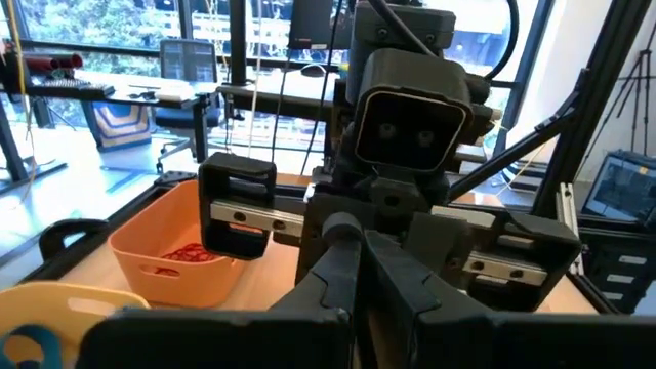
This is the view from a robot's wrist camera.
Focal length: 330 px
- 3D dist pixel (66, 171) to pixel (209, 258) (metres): 3.103
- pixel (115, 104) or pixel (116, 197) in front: pixel (115, 104)
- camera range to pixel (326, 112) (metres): 0.920
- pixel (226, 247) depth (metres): 0.185
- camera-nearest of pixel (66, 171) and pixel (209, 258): pixel (209, 258)
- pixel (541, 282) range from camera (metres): 0.166
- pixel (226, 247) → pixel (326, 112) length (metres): 0.775
